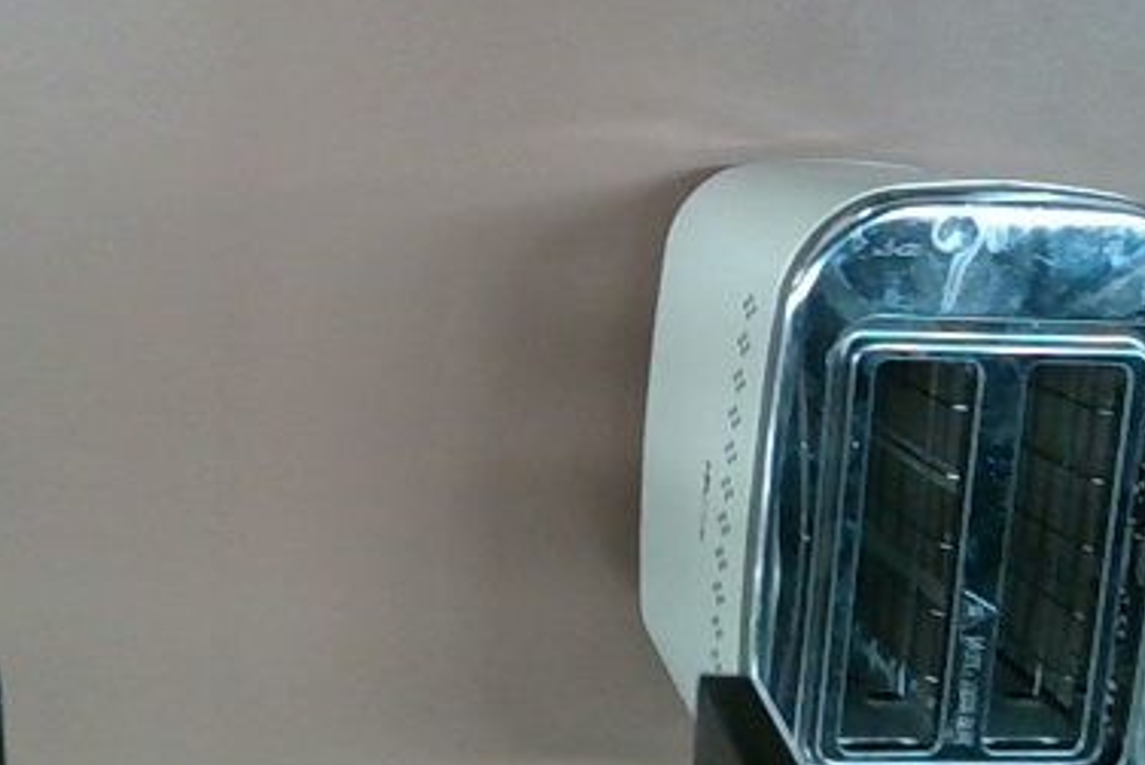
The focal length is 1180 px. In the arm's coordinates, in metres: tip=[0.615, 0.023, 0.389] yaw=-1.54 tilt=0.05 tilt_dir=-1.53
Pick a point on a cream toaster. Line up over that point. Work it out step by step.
Cream toaster: at (975, 507)
Where the gripper would land: (366, 302)
Error right in the picture: about 0.208 m
Error up in the picture: about -0.050 m
Picture right, in the arm's axes = (cos(yaw), sin(yaw)) = (cos(-1.54), sin(-1.54)) = (0.031, -1.000)
Picture up, in the arm's axes = (-sin(yaw), cos(yaw)) = (1.000, 0.031)
Move = error right * picture right + error up * picture up = 0.208 * (0.031, -1.000) + (-0.050) * (1.000, 0.031) = (-0.044, -0.210) m
New position = tip + move = (0.615, 0.023) + (-0.044, -0.210) = (0.571, -0.187) m
Distance to move = sqrt((-0.044)^2 + (-0.210)^2) = 0.215 m
Lined up before moving (within 0.02 m)? 0.215 >= 0.02, so no
